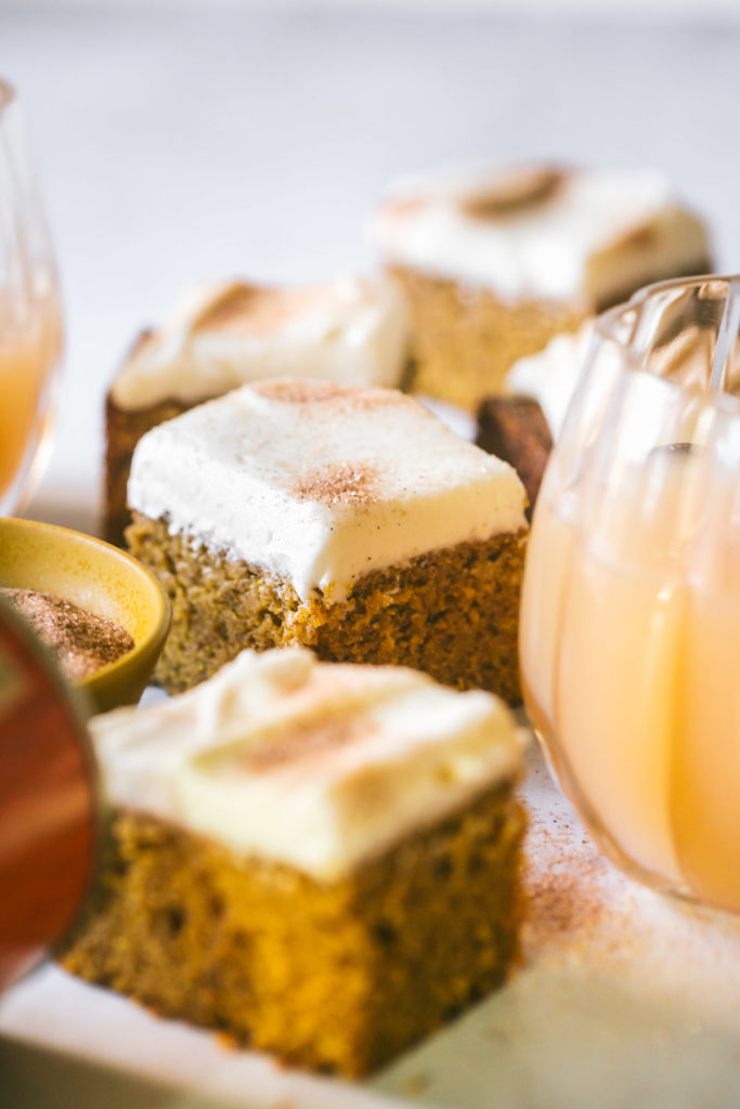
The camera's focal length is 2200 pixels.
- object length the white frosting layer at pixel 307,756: 6.6 cm
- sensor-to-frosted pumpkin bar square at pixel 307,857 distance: 33.3 cm
